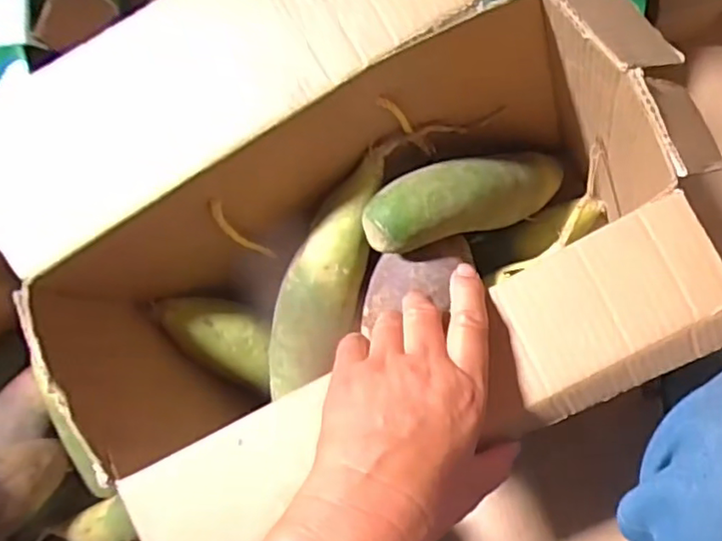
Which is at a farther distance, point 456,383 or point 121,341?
point 121,341

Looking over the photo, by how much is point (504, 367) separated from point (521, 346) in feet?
0.049

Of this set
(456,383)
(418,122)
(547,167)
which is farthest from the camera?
(547,167)

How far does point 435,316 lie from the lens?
31.9cm

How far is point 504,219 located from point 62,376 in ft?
1.012

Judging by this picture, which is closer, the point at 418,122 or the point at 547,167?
the point at 418,122

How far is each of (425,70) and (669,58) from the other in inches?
6.10

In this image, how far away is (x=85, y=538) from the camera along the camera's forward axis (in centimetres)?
77.1

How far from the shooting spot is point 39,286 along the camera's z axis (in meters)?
0.437

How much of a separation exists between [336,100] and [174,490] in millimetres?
241

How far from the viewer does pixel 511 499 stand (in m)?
0.654

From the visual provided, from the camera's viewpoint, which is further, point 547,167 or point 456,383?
point 547,167

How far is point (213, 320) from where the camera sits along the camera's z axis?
52.1 cm

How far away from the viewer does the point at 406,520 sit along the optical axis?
255mm

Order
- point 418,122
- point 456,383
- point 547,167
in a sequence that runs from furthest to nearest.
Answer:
point 547,167 > point 418,122 > point 456,383

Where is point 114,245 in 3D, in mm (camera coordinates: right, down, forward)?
(-143, -13, 435)

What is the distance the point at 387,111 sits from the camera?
16.87 inches

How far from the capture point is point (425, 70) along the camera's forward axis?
16.30 inches

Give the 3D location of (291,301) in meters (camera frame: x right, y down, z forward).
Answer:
(-0.045, 0.025, 0.491)

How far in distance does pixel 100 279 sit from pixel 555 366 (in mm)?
302

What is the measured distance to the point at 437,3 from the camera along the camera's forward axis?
37.0 cm

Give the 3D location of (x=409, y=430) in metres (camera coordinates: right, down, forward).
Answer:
(0.023, 0.070, 0.272)

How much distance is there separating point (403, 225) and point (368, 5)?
0.134 meters
